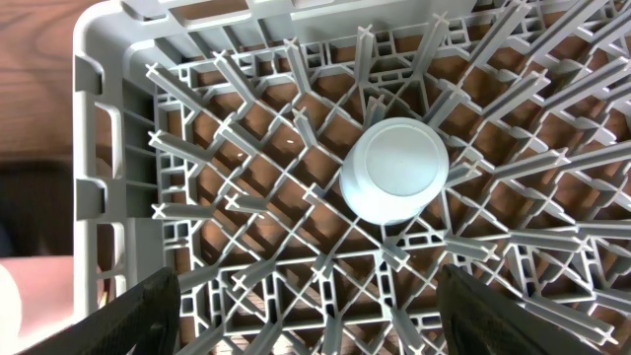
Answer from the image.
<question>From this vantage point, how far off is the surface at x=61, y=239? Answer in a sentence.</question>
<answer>The range from the camera to the surface at x=61, y=239 is 32.4 centimetres.</answer>
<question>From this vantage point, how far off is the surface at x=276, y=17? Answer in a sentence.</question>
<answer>The range from the camera to the surface at x=276, y=17 is 27.3 centimetres.</answer>
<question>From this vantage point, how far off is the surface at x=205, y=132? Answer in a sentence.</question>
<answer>The range from the camera to the surface at x=205, y=132 is 32.1 centimetres.</answer>
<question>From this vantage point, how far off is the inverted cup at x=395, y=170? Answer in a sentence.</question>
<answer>The range from the camera to the inverted cup at x=395, y=170 is 18.9 centimetres.</answer>
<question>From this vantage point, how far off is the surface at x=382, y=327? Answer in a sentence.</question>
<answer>The range from the camera to the surface at x=382, y=327 is 26.8 centimetres.</answer>
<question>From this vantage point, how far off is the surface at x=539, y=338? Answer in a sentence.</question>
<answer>The range from the camera to the surface at x=539, y=338 is 6.2 centimetres.</answer>
